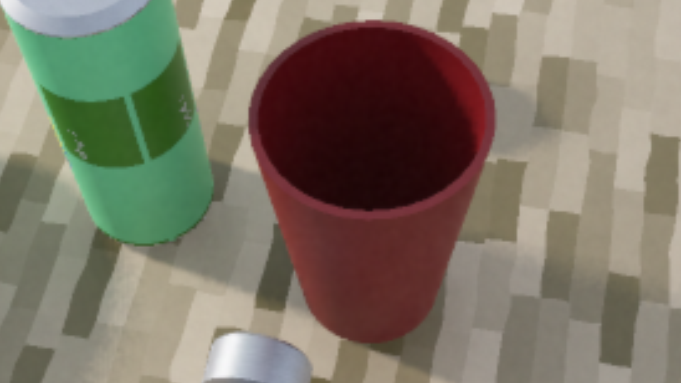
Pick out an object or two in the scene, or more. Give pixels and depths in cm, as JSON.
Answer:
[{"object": "cup", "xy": [371, 152], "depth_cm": 39.7}, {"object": "can", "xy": [110, 70], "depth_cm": 33.9}]

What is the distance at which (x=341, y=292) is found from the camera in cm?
36.5

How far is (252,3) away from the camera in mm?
505

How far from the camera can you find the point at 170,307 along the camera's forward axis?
41.8cm

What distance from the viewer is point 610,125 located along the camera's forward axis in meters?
0.46

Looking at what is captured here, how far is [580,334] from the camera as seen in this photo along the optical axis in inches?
16.05

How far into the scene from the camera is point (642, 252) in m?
0.43

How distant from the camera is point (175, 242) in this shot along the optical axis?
0.43 metres
